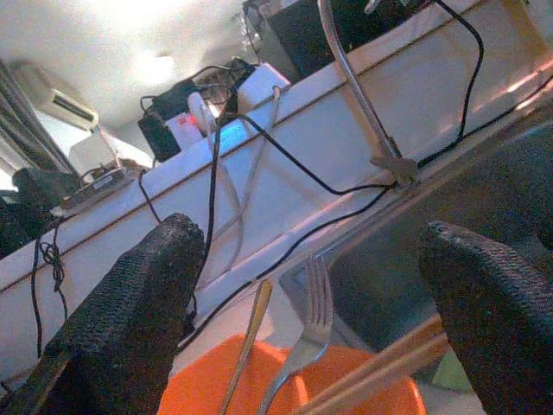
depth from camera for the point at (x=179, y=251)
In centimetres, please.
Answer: The camera is separated from the point at (x=179, y=251) by 9 centimetres.
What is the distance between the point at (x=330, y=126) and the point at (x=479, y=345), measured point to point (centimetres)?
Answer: In the real scene, the point at (x=330, y=126) and the point at (x=479, y=345) are separated by 53 centimetres, point to point.
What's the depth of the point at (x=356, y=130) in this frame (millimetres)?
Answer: Relative to the camera, the point at (x=356, y=130) sits at a depth of 587 millimetres.
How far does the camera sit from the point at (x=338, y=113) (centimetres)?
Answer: Measured from the camera, the point at (x=338, y=113) is 58 centimetres away.
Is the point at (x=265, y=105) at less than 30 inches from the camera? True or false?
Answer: true
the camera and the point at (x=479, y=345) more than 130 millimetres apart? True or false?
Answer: false
